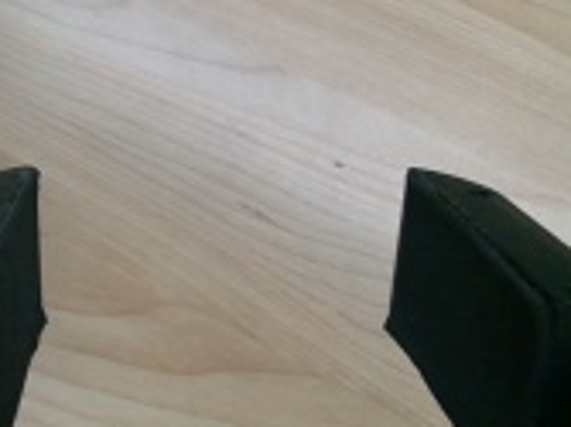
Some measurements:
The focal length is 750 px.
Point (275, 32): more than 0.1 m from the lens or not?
Yes
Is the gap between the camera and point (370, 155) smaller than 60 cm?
Yes
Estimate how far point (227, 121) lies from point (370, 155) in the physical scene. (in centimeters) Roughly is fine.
5 cm
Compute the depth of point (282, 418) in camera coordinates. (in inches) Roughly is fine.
10 in
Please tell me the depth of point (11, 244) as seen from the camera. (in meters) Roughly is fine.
0.09 m
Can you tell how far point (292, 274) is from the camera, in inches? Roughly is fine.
11 in
